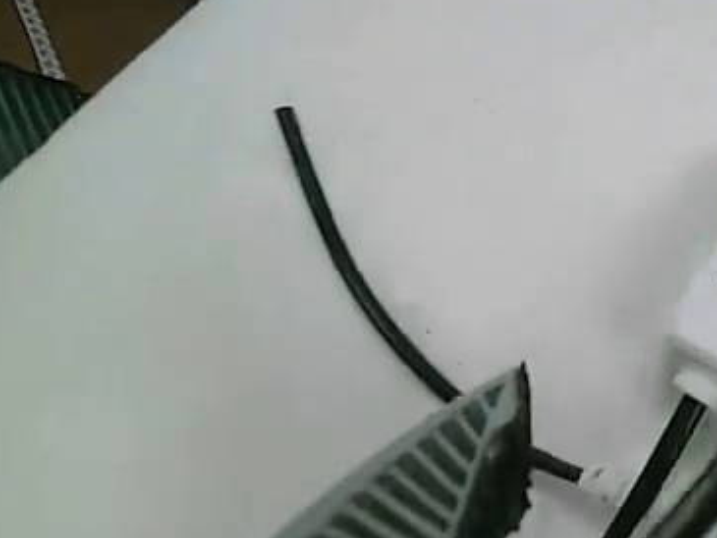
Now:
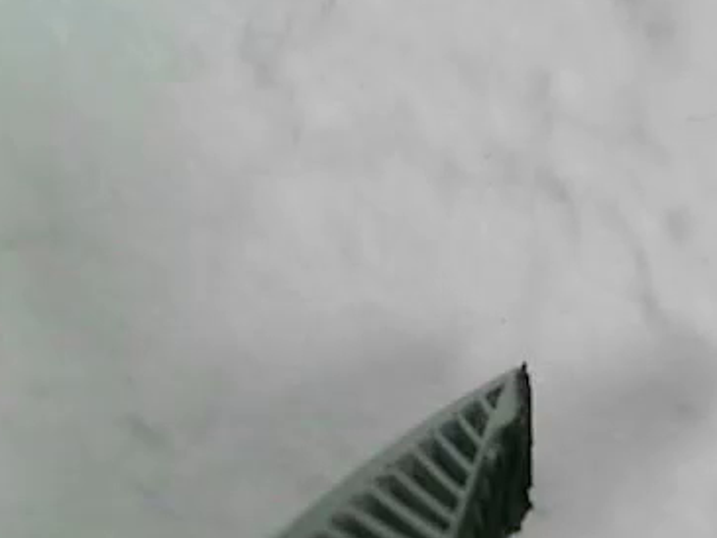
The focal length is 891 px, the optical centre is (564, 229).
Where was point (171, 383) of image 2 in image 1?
out of view
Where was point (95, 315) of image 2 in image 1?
out of view
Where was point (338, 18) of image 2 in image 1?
out of view
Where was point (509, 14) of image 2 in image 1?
out of view
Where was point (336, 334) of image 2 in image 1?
out of view
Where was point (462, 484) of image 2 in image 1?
on the gripper
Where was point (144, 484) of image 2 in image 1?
out of view
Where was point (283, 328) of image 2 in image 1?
out of view
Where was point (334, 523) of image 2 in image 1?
on the gripper
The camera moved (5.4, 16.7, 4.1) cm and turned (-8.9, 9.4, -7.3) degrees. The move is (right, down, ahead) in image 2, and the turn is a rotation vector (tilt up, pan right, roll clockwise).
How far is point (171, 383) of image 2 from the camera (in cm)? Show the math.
Match in image 1: out of view, so can't triangulate
Estimated depth ≈ 15.6 cm
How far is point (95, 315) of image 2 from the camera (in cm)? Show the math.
Match in image 1: out of view, so can't triangulate
Estimated depth ≈ 15.7 cm
